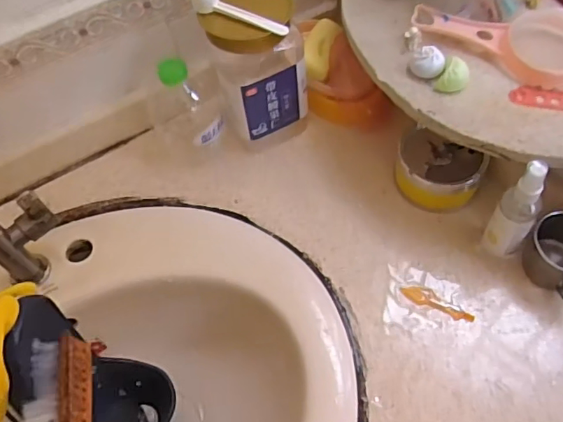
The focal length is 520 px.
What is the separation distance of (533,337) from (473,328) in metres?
0.060

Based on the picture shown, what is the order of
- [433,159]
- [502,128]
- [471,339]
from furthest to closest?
[433,159] → [471,339] → [502,128]

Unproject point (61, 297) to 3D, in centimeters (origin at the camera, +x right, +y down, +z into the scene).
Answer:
(-23.0, 9.1, 55.8)

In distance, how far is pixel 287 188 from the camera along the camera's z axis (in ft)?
2.051

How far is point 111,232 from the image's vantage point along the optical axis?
596mm

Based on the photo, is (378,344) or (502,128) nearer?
(502,128)

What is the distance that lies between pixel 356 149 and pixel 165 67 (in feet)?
0.796

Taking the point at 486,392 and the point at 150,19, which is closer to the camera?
the point at 486,392

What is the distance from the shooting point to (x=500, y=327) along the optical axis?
0.514m

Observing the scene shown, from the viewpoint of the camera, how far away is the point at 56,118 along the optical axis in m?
0.623

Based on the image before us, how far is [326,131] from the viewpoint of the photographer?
0.658 m

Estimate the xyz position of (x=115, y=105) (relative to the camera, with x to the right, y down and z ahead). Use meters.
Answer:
(-0.203, -0.129, 0.649)

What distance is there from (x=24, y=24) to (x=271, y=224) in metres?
0.325

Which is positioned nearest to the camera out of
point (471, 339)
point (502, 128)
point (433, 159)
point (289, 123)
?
point (502, 128)

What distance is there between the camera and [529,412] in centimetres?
47.1

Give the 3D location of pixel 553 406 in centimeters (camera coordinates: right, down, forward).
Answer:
(25.5, 18.4, 47.1)

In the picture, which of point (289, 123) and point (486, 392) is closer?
point (486, 392)

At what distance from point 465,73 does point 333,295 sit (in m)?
0.258

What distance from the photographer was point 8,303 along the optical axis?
403 mm

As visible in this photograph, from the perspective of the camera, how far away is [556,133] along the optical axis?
460 mm

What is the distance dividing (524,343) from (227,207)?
0.352m

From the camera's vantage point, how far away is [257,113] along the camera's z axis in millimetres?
600

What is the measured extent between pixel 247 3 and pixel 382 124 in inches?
8.36
